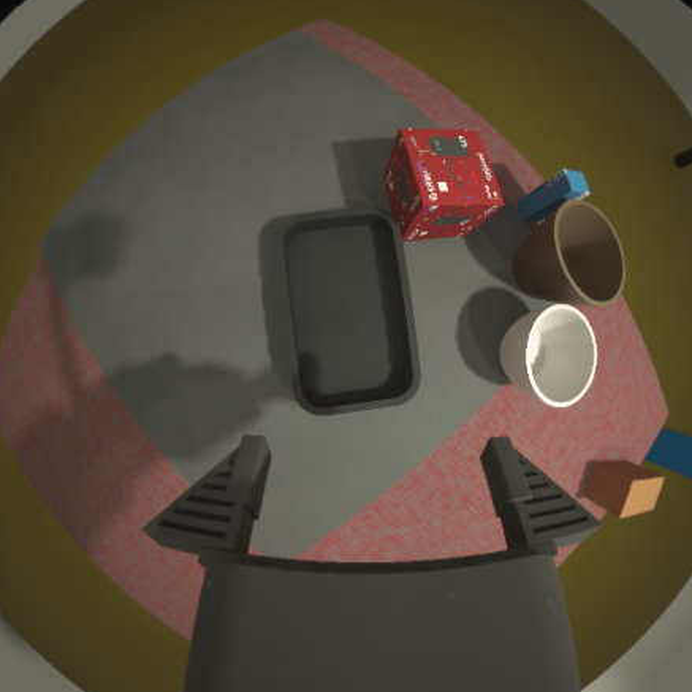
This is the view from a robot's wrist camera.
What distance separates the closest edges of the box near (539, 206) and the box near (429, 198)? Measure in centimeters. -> about 7 centimeters
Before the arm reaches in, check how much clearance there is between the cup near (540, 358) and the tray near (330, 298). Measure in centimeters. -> about 7 centimeters
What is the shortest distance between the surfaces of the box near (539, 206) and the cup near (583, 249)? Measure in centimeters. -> about 1 centimeter
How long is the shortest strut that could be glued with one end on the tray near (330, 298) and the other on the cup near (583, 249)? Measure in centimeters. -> about 10 centimeters
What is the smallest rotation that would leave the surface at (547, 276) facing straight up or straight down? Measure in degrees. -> about 81 degrees
